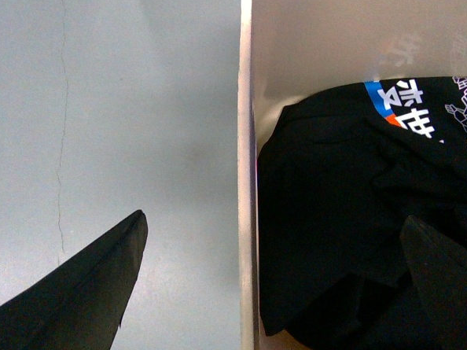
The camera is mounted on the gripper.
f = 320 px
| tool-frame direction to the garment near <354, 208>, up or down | Down |
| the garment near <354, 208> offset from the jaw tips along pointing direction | 12.5 centimetres |
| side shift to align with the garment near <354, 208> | Right: 8.0 centimetres |
